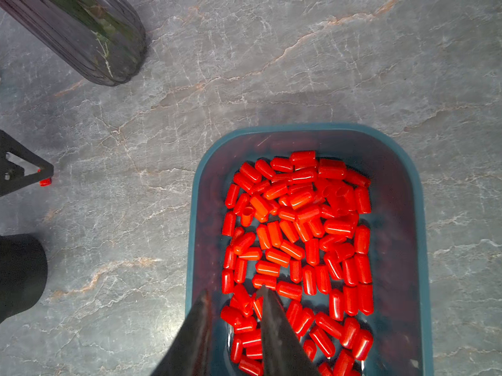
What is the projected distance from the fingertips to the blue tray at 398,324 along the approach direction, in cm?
3.4
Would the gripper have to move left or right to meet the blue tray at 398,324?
right
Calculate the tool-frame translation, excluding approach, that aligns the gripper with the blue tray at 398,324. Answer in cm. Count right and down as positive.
(12.0, 6.8)
